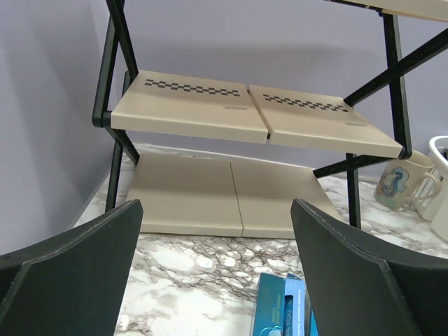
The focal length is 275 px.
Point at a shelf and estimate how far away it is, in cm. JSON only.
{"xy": [252, 116], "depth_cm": 46.4}
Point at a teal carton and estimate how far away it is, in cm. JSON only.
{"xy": [280, 308], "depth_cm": 38.4}
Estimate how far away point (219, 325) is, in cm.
39.8
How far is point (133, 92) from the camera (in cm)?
46.3
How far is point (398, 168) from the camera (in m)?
0.661
